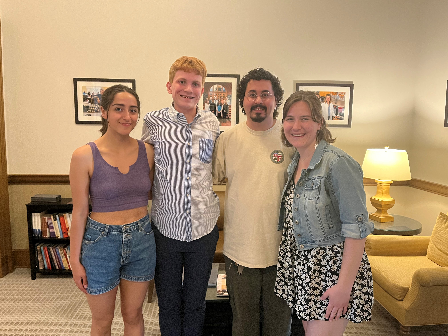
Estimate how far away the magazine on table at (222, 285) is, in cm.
207.8
